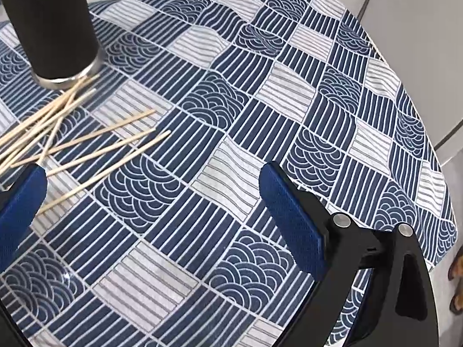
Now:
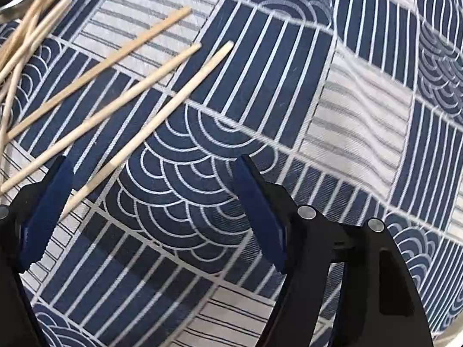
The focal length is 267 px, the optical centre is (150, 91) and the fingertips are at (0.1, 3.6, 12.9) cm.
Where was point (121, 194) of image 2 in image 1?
[103, 189]
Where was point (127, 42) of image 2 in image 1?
[120, 120]
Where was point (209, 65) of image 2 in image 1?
[156, 139]
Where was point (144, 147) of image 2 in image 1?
[118, 169]
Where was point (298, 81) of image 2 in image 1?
[199, 153]
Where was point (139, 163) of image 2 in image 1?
[114, 176]
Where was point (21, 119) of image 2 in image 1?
[57, 145]
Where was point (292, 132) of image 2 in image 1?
[190, 176]
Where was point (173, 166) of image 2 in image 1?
[130, 180]
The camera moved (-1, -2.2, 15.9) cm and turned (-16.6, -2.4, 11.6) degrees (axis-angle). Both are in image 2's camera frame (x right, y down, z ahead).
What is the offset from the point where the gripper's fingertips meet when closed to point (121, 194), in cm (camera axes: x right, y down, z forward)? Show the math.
In image 1: (103, 189)
Lens distortion: too large to triangulate
Depth by eye ≈ 12.7 cm
Right of the camera ≈ -1.5 cm
Down from the camera ≈ 5.2 cm
From the fingertips = (right, down, depth) - fingertips = (-1.5, 5.2, 12.7) - (0.1, 3.6, 12.9) = (-1.6, 1.6, -0.2) cm
If I closed now, would that point be between the fingertips? maybe
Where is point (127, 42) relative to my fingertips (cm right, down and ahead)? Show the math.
In image 1: (120, 120)
Lens distortion: small
With the camera's turn undone = (120, 120) rotated by (16.6, 2.4, -11.6) degrees = (130, 47)
Parallax in y = 47 - 42 = 5 px, too small to triangulate
Depth by eye ≈ 15.7 cm
Right of the camera = (x - centre x) × depth / focal length = (127 - 150) × 15.7 / 267 = -1.4 cm
Down from the camera = (y - centre y) × depth / focal length = (42 - 91) × 15.7 / 267 = -2.9 cm
From the fingertips = (right, down, depth) - fingertips = (-1.4, -2.9, 15.7) - (0.1, 3.6, 12.9) = (-1.5, -6.5, 2.8) cm
If I closed now, would that point be between the fingertips? no
